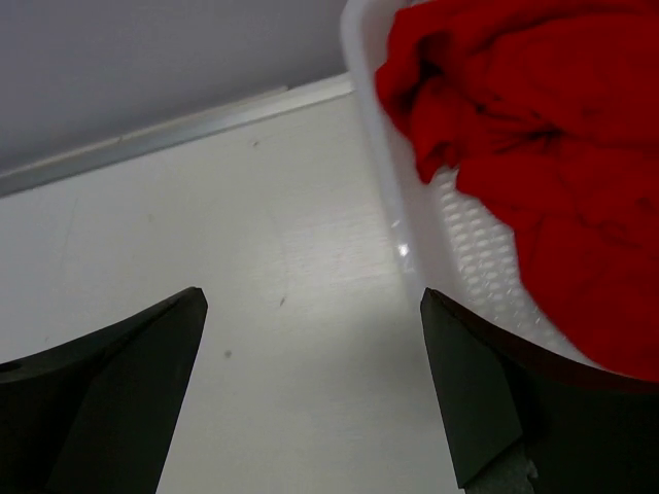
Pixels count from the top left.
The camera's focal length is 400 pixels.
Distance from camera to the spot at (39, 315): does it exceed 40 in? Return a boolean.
False
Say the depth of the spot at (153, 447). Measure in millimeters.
Around 107 mm.
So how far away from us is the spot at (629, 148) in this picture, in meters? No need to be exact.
About 0.29 m.
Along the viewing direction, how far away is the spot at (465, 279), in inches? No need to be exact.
I'd estimate 14 in.
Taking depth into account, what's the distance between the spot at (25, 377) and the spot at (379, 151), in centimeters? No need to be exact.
They're about 23 cm apart.
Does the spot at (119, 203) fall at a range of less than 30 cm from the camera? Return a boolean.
False
